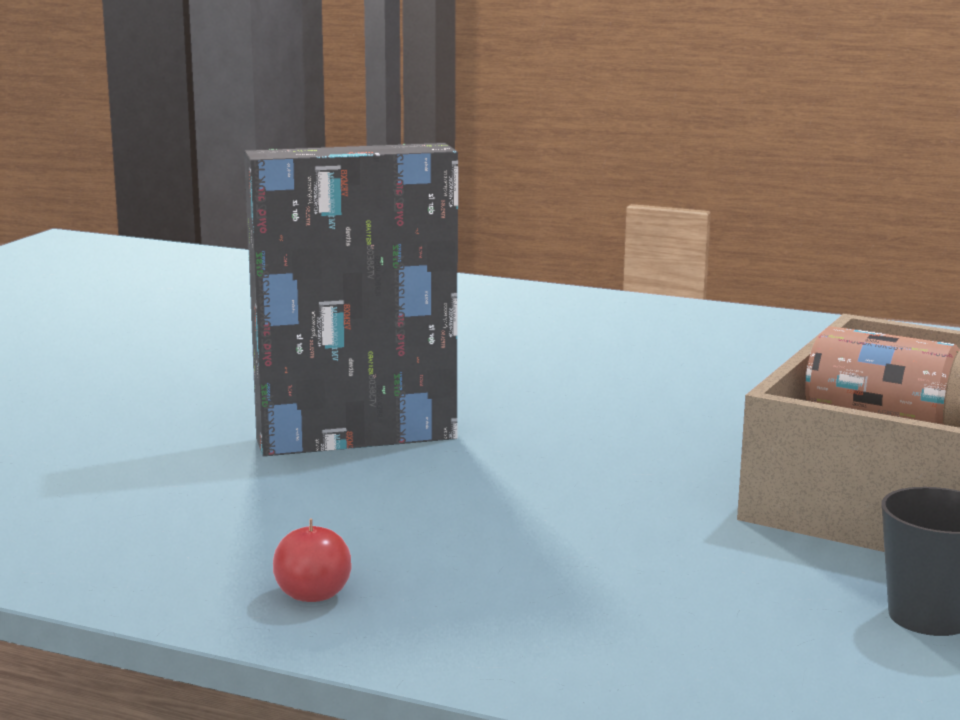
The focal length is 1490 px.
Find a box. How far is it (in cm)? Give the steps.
Location: (353, 295)
Endpoints: (350, 147), (363, 447)
Size in the image = sqrt((363 - 350)^2 + (447 - 147)^2) = 300 px
Actual size ≈ 30.4 cm
Depth = focal length * actual size / size in the image = 1490 * 30.4 / 300 = 151.0 cm
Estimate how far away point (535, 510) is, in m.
1.365
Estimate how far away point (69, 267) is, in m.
2.198
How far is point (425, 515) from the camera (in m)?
1.352
